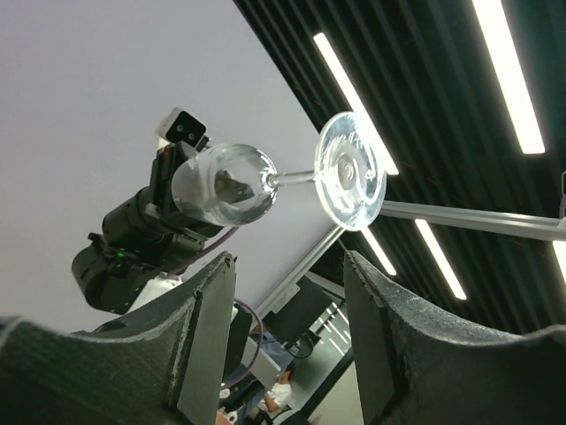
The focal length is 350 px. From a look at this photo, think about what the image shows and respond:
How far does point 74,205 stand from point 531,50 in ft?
6.355

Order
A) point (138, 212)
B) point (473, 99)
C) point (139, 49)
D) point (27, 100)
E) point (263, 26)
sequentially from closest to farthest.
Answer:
point (138, 212), point (27, 100), point (139, 49), point (473, 99), point (263, 26)

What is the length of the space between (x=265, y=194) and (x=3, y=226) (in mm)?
663

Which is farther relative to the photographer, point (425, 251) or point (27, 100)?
point (425, 251)

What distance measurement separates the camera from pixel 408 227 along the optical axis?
3.453 metres

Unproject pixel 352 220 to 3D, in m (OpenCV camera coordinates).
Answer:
(0.037, 0.004, 0.196)

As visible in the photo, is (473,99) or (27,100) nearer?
(27,100)

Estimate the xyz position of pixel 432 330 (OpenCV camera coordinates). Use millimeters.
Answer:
(27, 22, 65)

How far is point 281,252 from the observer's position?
38.09 inches

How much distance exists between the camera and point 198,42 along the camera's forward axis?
78.8cm

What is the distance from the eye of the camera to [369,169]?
0.674 ft

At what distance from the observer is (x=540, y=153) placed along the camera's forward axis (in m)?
1.781

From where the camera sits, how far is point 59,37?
0.664 metres

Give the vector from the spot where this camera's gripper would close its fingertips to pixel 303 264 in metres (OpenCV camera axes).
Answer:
(0.045, 0.127, 0.839)

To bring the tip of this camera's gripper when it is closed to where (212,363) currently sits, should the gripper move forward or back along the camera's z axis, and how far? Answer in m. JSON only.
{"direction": "back", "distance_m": 0.043}

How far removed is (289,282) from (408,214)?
1.221 ft

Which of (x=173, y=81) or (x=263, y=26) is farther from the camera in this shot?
(x=263, y=26)

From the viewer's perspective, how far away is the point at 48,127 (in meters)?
0.672

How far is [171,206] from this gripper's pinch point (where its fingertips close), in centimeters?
22.0

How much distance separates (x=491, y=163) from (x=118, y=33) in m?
2.129

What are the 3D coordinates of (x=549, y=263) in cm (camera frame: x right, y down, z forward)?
(186.5, 35.8, 242.9)

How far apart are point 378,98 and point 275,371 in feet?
6.350

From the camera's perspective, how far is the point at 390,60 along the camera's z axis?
2171 millimetres

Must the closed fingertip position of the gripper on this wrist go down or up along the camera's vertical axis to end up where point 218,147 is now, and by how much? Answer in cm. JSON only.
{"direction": "up", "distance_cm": 7.2}

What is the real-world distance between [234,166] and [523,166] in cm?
219.4

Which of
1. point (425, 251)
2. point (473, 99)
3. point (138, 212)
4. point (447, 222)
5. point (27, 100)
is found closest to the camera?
point (138, 212)

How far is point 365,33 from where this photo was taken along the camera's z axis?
208.2 cm
